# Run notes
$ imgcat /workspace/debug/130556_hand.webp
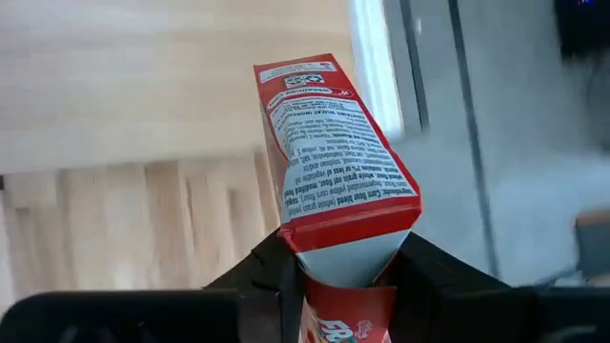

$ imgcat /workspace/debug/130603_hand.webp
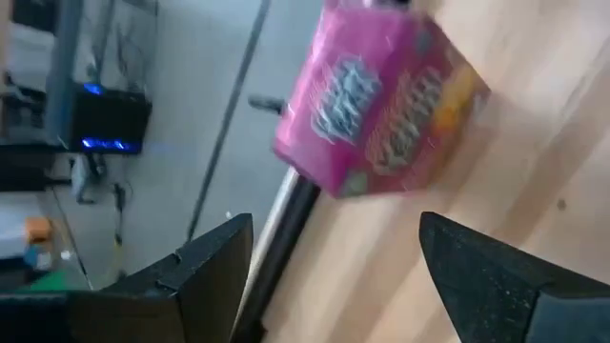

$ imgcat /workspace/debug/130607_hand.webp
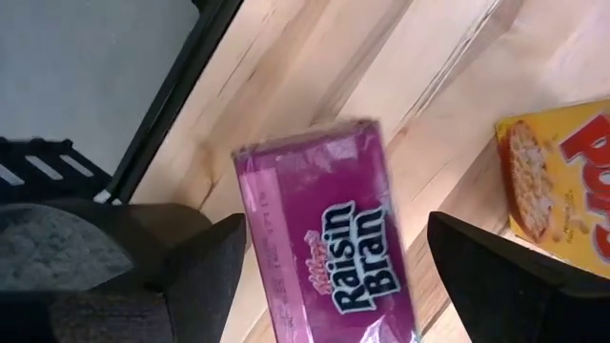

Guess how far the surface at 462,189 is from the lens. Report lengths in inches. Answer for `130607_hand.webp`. about 7.8 in
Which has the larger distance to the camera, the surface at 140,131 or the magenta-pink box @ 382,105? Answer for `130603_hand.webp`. the surface at 140,131
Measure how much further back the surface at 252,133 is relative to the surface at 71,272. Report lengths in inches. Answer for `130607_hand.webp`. about 3.0 in
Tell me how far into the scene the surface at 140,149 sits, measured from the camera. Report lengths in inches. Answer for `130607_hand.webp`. about 8.9 in
